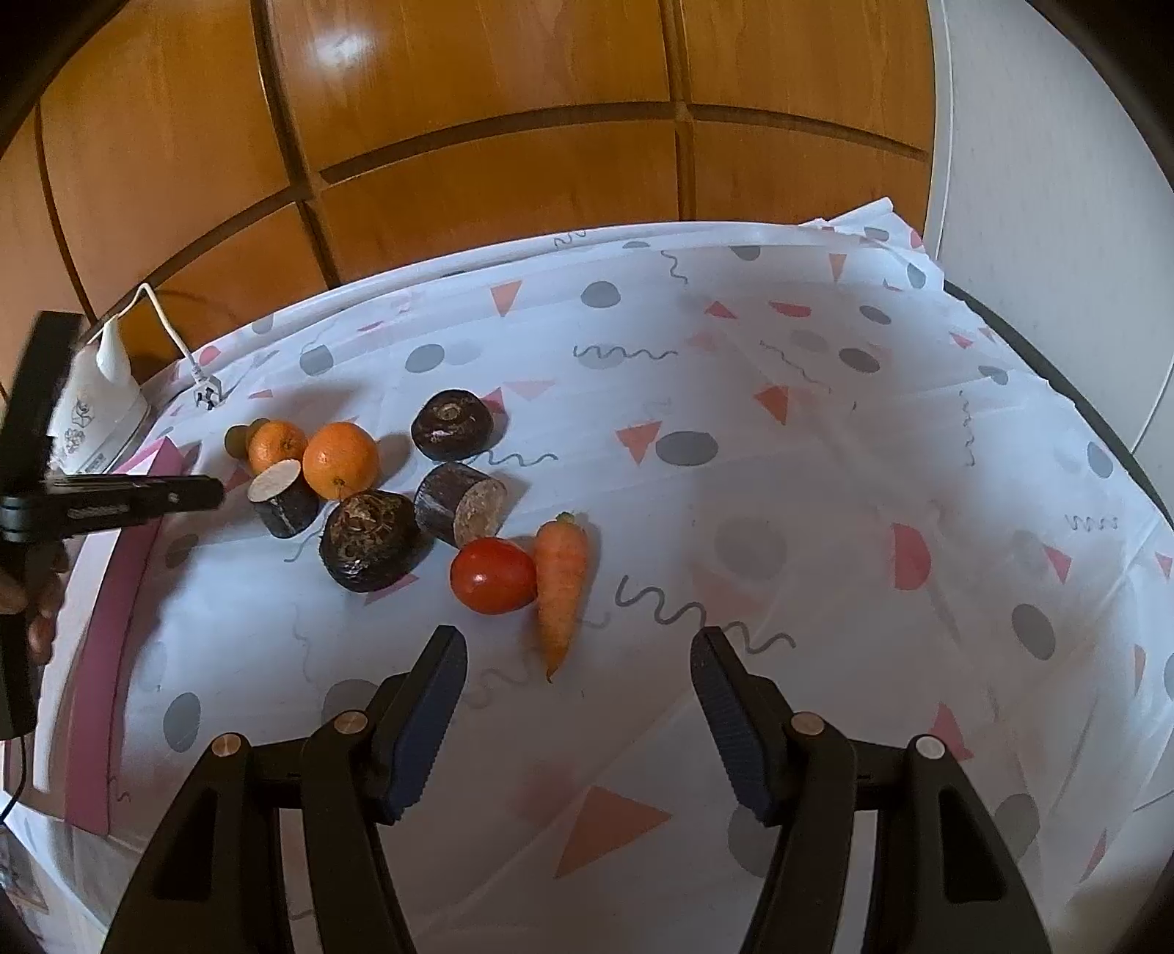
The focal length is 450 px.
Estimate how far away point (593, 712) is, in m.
0.14
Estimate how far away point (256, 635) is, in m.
0.16
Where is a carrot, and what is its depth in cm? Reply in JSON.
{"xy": [560, 544], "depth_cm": 16.3}
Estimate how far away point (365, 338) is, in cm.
31.0
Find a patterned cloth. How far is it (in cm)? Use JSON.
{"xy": [792, 445], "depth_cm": 20.8}
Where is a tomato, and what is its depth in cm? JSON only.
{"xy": [491, 574], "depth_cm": 15.6}
